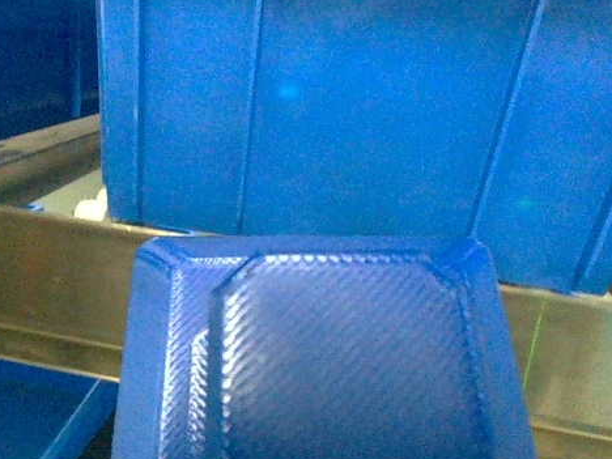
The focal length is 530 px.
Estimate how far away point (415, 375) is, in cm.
6.3
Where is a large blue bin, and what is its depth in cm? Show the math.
Position in the image: (322, 413)
Edge pixels: (118, 404), (523, 404)
Size in the image = 523 - 118 = 405 px
True size: about 5.0 cm
Distance from the camera = focal length * true size / size in the image = 530 * 5.0 / 405 = 6.5 cm
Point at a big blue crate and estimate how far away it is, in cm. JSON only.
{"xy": [298, 88], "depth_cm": 28.6}
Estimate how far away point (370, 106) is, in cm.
28.4
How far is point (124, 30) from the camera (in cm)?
28.8
